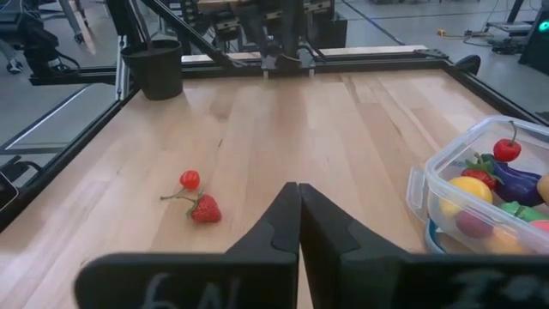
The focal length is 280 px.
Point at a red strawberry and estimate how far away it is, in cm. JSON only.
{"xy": [204, 213], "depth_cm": 31.0}
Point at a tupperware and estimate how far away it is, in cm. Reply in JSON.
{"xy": [515, 239], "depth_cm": 21.2}
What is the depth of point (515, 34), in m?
3.12
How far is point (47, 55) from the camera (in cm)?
67.9
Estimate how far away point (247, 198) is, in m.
0.35
